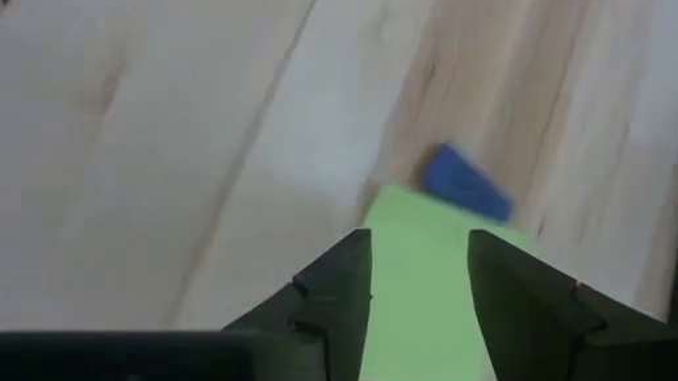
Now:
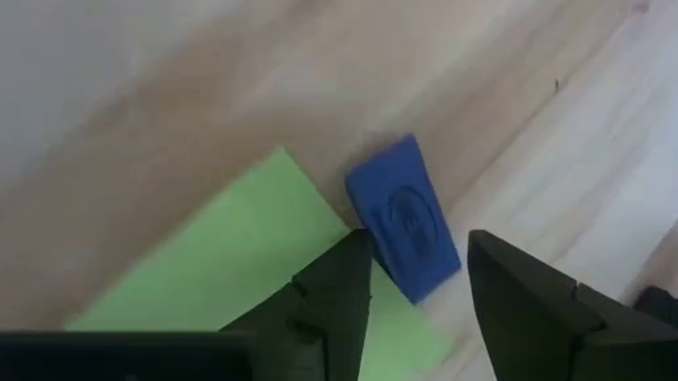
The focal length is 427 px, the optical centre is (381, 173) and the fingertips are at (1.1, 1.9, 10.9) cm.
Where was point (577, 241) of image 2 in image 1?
[622, 151]
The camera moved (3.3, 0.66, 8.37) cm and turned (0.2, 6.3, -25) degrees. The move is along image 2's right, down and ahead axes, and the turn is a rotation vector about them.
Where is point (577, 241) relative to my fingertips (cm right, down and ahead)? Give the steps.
Same point in image 1: (622, 151)
Lens distortion: too large to triangulate
Estimated depth ≈ 15.5 cm
Right of the camera = (x - centre x) * depth / focal length = (577 - 381) * 15.5 / 427 = 7.1 cm
Down from the camera = (y - centre y) * depth / focal length = (241 - 173) * 15.5 / 427 = 2.5 cm
From the fingertips = (right, down, depth) - fingertips = (7.1, 2.5, 15.5) - (1.1, 1.9, 10.9) = (6.0, 0.6, 4.6) cm
Between the fingers? no
